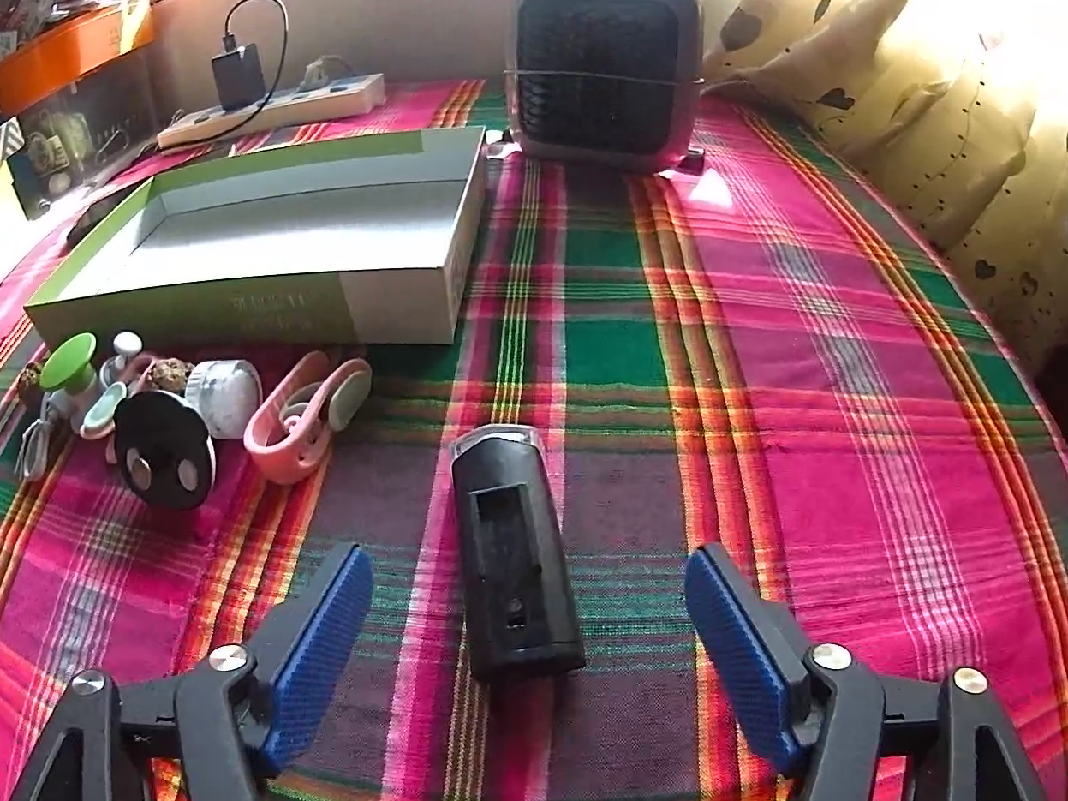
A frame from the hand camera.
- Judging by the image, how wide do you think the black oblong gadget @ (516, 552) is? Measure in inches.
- 1.0 inches
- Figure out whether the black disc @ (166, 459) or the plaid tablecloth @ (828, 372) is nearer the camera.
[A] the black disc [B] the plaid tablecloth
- [A] the black disc
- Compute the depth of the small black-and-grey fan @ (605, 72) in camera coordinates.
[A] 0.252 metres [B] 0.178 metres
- [A] 0.252 metres
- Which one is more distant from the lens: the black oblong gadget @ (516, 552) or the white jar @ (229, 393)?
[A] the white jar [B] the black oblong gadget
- [A] the white jar
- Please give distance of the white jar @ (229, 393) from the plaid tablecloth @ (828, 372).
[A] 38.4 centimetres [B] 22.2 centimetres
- [B] 22.2 centimetres
